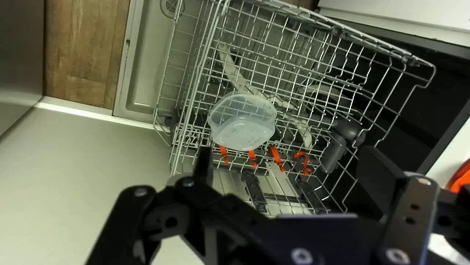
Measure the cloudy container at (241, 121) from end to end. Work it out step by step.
Physical span ≈ 18.3 cm
Endpoints: (208, 114), (275, 128)
Apparent span = √((275 − 208)² + (128 − 114)²) = 68 px
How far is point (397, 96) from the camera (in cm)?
75.3
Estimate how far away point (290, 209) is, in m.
0.82
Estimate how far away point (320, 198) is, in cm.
92.7
